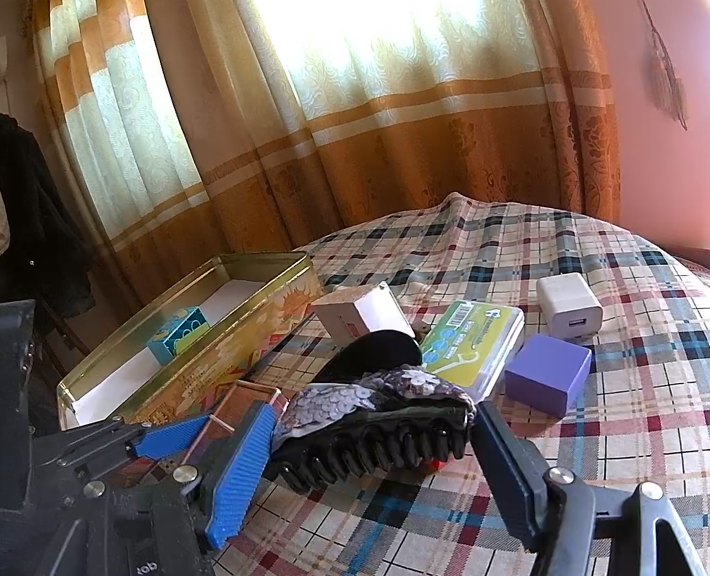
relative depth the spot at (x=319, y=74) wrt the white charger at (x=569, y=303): 0.457 metres
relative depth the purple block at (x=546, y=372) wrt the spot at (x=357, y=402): 0.040 metres
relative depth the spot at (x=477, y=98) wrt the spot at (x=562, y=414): 0.426 metres
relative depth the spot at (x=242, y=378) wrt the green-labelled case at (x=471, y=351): 0.096 metres
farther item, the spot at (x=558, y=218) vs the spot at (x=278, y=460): the spot at (x=558, y=218)
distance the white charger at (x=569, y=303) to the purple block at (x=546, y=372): 0.062 metres
